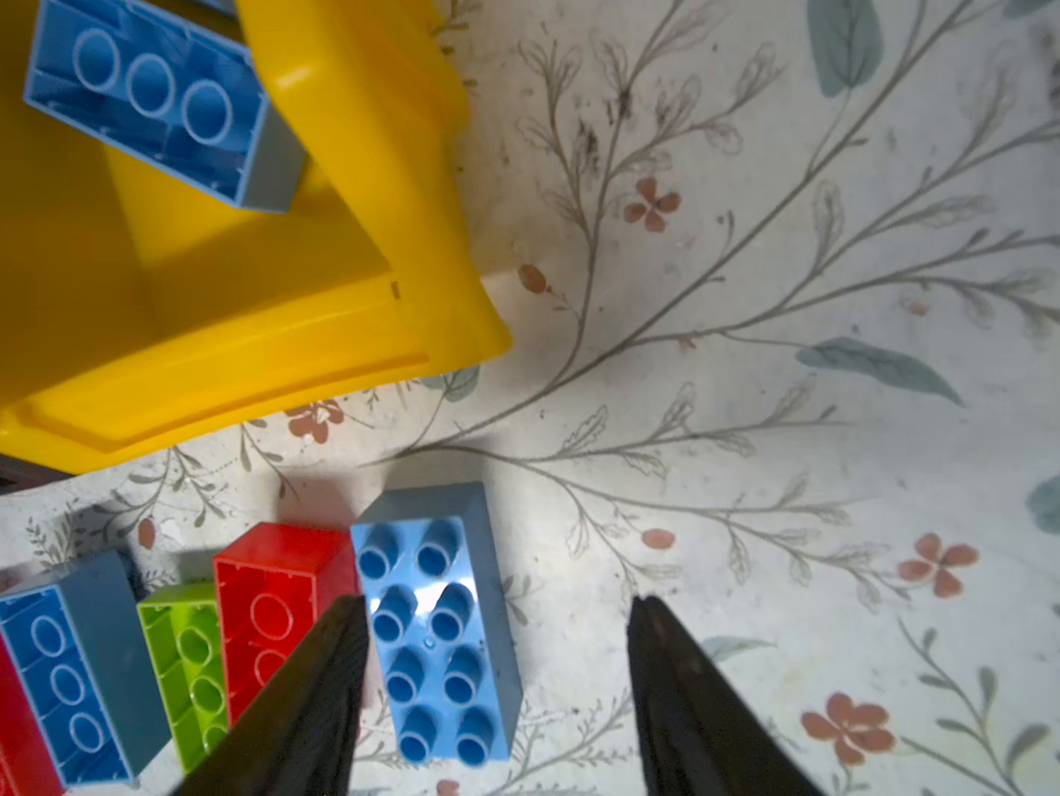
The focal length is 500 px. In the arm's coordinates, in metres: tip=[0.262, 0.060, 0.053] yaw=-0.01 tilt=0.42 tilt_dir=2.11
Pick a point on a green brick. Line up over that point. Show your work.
Green brick: pixel (179, 611)
Spot straight below the gripper: (543, 518)
Gap right in the image ≈ -0.117 m
Gap up in the image ≈ -0.038 m
Image right, in the arm's axes = (cos(yaw), sin(yaw)) = (cos(-0.01), sin(-0.01)) = (1.000, -0.010)
Image up, in the arm's axes = (-sin(yaw), cos(yaw)) = (0.010, 1.000)
Move = gap right × image right + gap up × image up = -0.117 × (1.000, -0.010) + (-0.038) × (0.010, 1.000) = (-0.117, -0.037) m
Target = tip + move = (0.262, 0.060) + (-0.117, -0.037) = (0.145, 0.023) m
Distance to move = √((-0.117)² + (-0.037)²) = 0.123 m
Lined up before moving (within 0.02 m)? 0.123 ≥ 0.02, so no
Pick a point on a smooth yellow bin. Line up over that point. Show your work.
Smooth yellow bin: pixel (55, 312)
Spot straight below the gripper: (543, 518)
Gap right in the image ≈ -0.117 m
Gap up in the image ≈ 0.053 m
Image right, in the arm's axes = (cos(yaw), sin(yaw)) = (cos(-0.01), sin(-0.01)) = (1.000, -0.010)
Image up, in the arm's axes = (-sin(yaw), cos(yaw)) = (0.010, 1.000)
Move = gap right × image right + gap up × image up = -0.117 × (1.000, -0.010) + 0.053 × (0.010, 1.000) = (-0.116, 0.054) m
Target = tip + move = (0.262, 0.060) + (-0.116, 0.054) = (0.146, 0.114) m
Distance to move = √((-0.116)² + 0.054²) = 0.128 m
Lined up before moving (within 0.02 m)? 0.128 ≥ 0.02, so no
